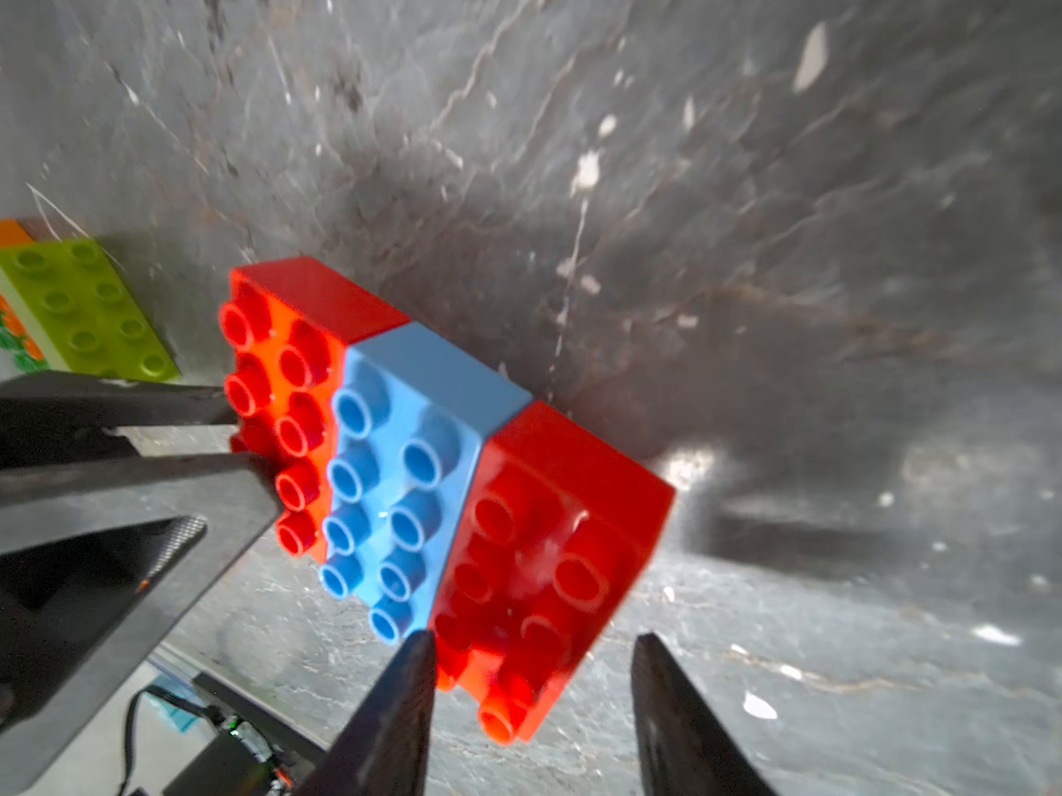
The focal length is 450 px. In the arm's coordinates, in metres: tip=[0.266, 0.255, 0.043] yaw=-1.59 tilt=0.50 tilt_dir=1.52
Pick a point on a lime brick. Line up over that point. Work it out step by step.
Lime brick: pixel (61, 286)
Spot straight below the gripper: (545, 654)
Offset right in the picture ≈ -0.221 m
Offset up in the picture ≈ 0.048 m
Picture right, in the arm's axes = (cos(yaw), sin(yaw)) = (cos(-1.59), sin(-1.59)) = (-0.019, -1.000)
Picture up, in the arm's axes = (-sin(yaw), cos(yaw)) = (1.000, -0.019)
Move = offset right · picture right + offset up · picture up = -0.221 · (-0.019, -1.000) + 0.048 · (1.000, -0.019) = (0.052, 0.220) m
New position = tip + move = (0.266, 0.255) + (0.052, 0.220) = (0.318, 0.475) m
Length of the move = √(0.052² + 0.220²) = 0.226 m
Lined up to begin with (within 0.02 m)? 0.226 ≥ 0.02, so no
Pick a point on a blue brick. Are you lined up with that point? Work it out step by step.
Blue brick: pixel (419, 402)
Spot straight below the gripper: (545, 654)
Offset right in the picture ≈ -0.025 m
Offset up in the picture ≈ 0.051 m
Picture right, in the arm's axes = (cos(yaw), sin(yaw)) = (cos(-1.59), sin(-1.59)) = (-0.019, -1.000)
Picture up, in the arm's axes = (-sin(yaw), cos(yaw)) = (1.000, -0.019)
Move = offset right · picture right + offset up · picture up = -0.025 · (-0.019, -1.000) + 0.051 · (1.000, -0.019) = (0.051, 0.024) m
New position = tip + move = (0.266, 0.255) + (0.051, 0.024) = (0.317, 0.279) m
Length of the move = √(0.051² + 0.024²) = 0.056 m
Lined up (within 0.02 m)? 0.056 ≥ 0.02, so no
